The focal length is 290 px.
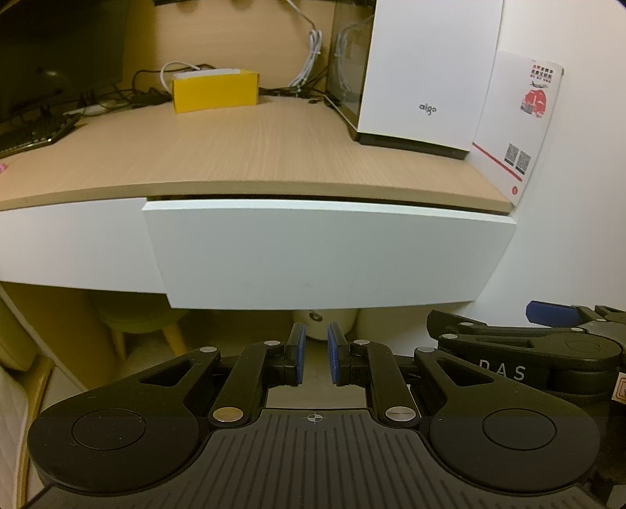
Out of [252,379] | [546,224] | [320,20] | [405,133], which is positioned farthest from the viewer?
[320,20]

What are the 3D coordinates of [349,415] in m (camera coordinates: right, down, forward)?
(0.008, 0.036, 0.061)

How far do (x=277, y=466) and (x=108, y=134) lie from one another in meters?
0.646

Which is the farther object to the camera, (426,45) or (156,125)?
(156,125)

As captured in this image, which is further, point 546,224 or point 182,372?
point 546,224

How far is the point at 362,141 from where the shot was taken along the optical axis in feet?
1.450

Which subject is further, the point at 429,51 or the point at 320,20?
the point at 320,20

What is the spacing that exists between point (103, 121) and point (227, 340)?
875mm

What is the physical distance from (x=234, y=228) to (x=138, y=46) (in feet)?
2.468

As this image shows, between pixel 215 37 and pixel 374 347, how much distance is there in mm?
862

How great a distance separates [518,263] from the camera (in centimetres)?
36.2

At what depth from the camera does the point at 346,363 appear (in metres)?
0.099

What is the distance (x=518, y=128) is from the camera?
325 mm

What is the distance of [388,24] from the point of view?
30.8cm

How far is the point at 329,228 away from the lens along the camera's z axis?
1.165ft

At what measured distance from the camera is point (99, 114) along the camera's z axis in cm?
59.6

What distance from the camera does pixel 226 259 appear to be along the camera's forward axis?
0.379 m

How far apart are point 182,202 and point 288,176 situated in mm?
130

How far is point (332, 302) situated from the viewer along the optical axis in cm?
43.1

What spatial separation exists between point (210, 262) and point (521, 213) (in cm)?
45.2

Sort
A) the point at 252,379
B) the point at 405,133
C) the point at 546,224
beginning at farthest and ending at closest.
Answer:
the point at 405,133
the point at 546,224
the point at 252,379

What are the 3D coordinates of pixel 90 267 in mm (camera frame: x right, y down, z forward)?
(-356, 11, 372)

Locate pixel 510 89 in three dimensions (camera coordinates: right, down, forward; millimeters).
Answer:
(305, -266, 319)
